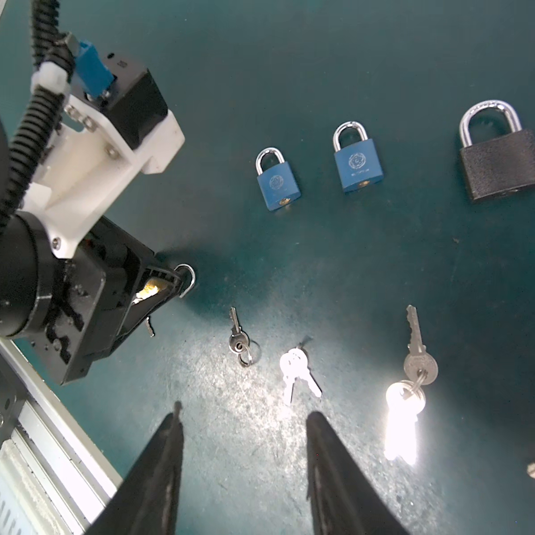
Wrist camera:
the blue padlock at x=358, y=162 long side (cm): 4.5
the blue padlock at x=358, y=162 distance from the black padlock at x=503, y=164 (cm): 7.1
the small silver key at x=420, y=361 depth from viewpoint (cm): 16.7
